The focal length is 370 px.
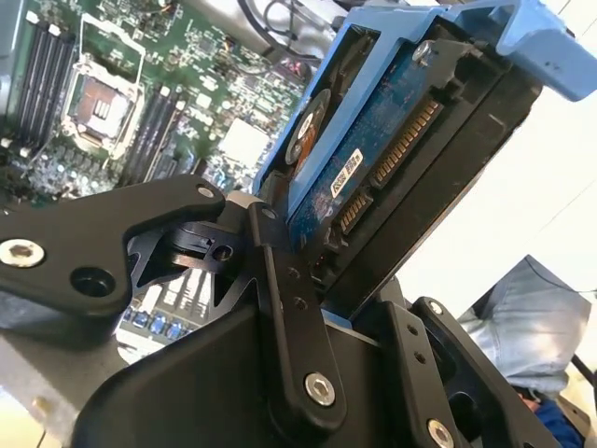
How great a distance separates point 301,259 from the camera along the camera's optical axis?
10.0 cm

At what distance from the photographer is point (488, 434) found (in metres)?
0.087

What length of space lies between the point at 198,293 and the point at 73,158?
0.229 metres

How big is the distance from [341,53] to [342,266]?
0.105 metres

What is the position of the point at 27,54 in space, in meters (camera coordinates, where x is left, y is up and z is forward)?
(0.290, 0.180, 0.393)

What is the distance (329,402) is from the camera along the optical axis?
6.4cm

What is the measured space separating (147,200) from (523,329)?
1106 mm

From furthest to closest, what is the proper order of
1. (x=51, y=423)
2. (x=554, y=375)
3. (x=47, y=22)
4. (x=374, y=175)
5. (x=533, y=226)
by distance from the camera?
1. (x=554, y=375)
2. (x=533, y=226)
3. (x=47, y=22)
4. (x=374, y=175)
5. (x=51, y=423)

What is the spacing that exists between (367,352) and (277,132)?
0.378m

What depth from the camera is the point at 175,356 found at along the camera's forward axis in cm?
6.6

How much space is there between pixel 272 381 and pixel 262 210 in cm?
6.0

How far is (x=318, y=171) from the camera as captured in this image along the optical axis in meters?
0.128

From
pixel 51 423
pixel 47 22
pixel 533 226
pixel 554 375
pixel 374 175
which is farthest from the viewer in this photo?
pixel 554 375

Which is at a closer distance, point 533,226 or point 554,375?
point 533,226

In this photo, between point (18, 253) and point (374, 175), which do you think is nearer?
point (18, 253)

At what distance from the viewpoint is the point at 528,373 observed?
0.957m

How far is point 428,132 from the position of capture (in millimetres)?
92

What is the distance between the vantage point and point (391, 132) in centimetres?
9.9

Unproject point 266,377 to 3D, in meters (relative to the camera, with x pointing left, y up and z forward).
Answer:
(0.006, -0.029, 0.070)

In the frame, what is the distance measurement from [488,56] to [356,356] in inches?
2.99

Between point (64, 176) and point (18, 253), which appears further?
point (64, 176)

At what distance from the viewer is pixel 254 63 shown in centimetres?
40.3

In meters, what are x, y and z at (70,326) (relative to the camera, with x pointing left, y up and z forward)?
(0.038, -0.017, 0.061)
